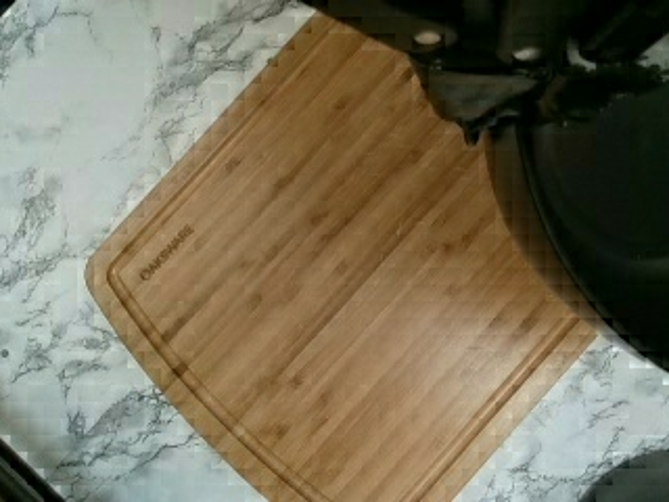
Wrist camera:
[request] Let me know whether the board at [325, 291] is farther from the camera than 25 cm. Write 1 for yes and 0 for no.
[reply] 1
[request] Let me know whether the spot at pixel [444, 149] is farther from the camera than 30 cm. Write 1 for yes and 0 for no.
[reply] 1
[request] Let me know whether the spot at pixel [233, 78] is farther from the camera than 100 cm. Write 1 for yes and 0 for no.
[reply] 0
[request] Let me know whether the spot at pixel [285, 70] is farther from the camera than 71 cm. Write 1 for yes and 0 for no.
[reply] 0
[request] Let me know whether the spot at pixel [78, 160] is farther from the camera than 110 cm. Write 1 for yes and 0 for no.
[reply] 0
